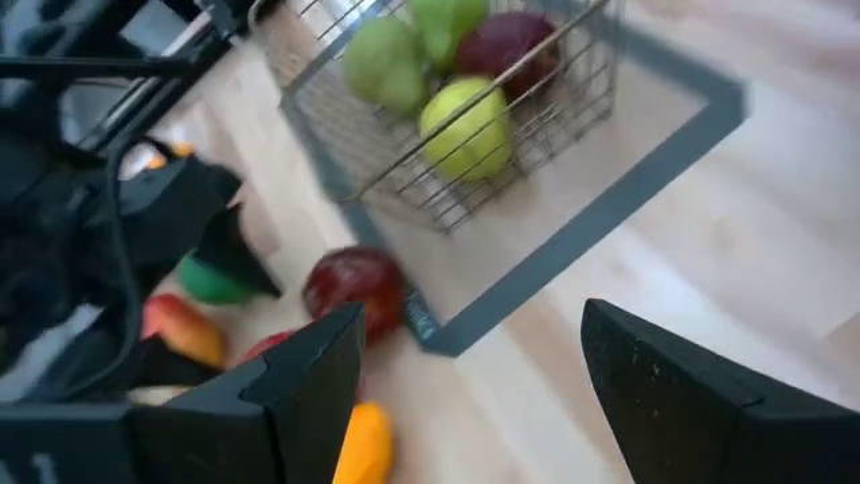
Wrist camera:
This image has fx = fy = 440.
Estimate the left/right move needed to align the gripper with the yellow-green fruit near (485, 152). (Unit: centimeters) right by 2
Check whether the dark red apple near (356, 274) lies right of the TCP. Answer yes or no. no
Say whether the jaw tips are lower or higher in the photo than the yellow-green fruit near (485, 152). lower
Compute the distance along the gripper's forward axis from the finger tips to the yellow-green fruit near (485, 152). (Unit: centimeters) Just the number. 22
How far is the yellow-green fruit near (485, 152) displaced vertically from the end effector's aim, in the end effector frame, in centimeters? up by 1
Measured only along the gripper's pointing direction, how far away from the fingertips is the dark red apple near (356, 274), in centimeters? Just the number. 18
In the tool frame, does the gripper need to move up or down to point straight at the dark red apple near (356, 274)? down
